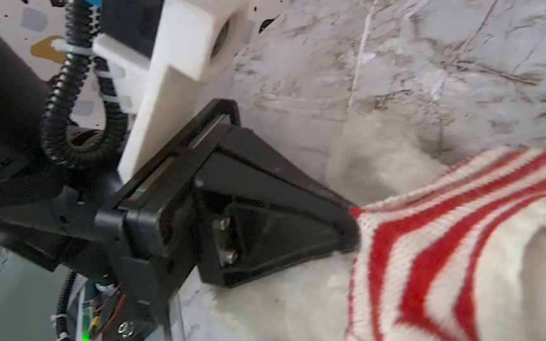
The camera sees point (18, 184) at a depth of 220 mm.
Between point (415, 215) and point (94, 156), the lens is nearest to point (415, 215).
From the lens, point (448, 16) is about 396 mm away.
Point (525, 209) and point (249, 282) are 135 mm apart.
